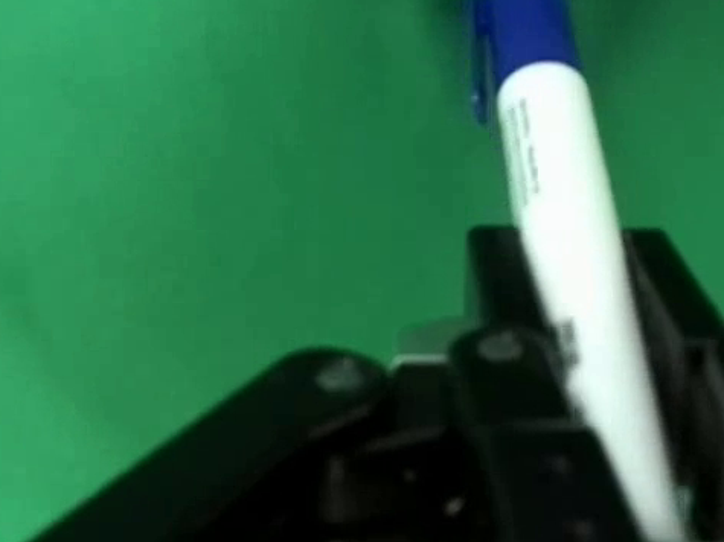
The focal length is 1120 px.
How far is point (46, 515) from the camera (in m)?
0.251
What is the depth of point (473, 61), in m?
0.223
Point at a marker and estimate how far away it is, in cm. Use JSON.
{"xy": [526, 49], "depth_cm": 18.6}
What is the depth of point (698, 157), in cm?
24.1
